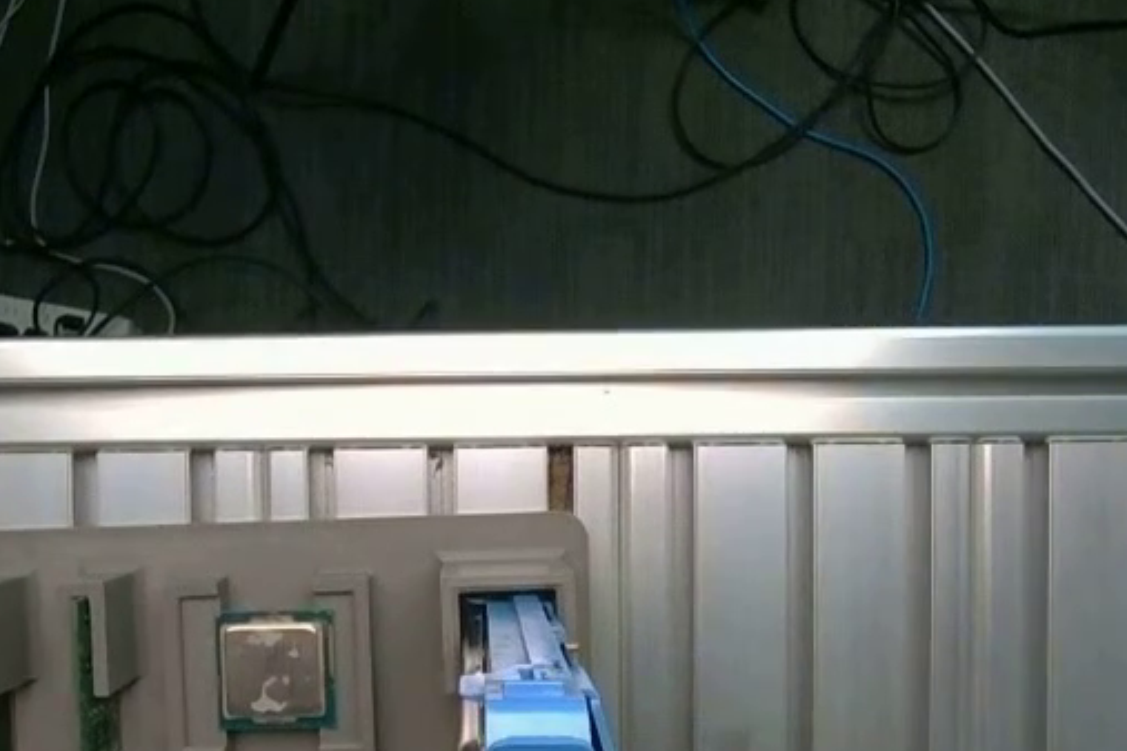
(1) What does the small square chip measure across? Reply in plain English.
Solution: Maybe 0.034 m.
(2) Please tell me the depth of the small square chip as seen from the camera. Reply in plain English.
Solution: Somewhere near 0.273 m.
